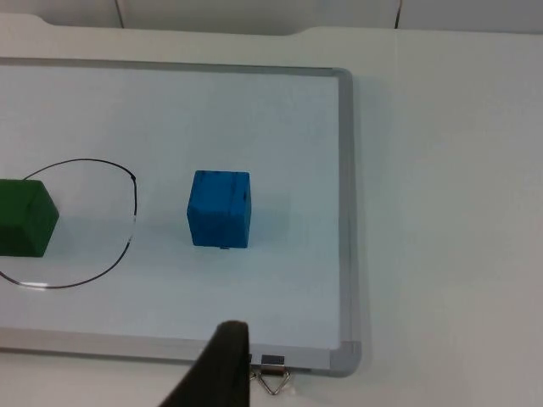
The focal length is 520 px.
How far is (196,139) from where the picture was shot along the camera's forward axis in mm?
571

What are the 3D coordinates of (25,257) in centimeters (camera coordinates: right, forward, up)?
(-22.2, 47.1, -3.6)

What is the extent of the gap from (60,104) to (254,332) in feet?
1.244

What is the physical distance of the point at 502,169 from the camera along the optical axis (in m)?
0.541

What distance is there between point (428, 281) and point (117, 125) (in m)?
0.375

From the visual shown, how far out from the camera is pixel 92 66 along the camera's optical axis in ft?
2.173

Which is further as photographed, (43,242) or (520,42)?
(520,42)

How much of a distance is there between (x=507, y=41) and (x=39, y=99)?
601 millimetres

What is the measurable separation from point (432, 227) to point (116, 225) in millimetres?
301

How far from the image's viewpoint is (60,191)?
525 millimetres

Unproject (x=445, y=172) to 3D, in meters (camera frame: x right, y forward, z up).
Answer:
(0.181, 0.540, 0.047)

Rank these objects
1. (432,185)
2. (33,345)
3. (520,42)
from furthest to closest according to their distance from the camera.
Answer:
(520,42)
(432,185)
(33,345)

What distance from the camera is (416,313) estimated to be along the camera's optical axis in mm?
435

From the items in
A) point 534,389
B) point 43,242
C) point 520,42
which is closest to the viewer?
point 534,389

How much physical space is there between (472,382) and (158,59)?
1.739 feet

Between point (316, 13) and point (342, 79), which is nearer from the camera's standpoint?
point (342, 79)

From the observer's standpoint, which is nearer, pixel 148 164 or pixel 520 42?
pixel 148 164

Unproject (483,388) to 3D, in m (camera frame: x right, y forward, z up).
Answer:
(0.160, 0.393, -0.129)

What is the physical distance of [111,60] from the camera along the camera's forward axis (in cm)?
66.8

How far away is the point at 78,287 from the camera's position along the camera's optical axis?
1.483ft

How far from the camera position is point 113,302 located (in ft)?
1.450

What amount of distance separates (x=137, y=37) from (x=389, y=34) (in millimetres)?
344

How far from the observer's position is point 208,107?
606 millimetres
